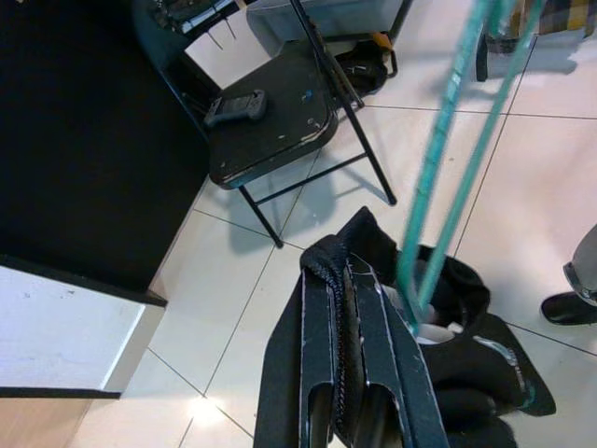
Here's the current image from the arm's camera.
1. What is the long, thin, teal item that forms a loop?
A cord or strap
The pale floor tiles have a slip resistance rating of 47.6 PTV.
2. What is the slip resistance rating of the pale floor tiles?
47.6 PTV
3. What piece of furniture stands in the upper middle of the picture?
A black folding chair
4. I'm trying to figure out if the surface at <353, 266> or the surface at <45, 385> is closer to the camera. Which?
The surface at <353, 266>
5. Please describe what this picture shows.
A dark gripper holds a piece of black material above a pale tiled floor, with a black folding chair and a looped teal strap in view.
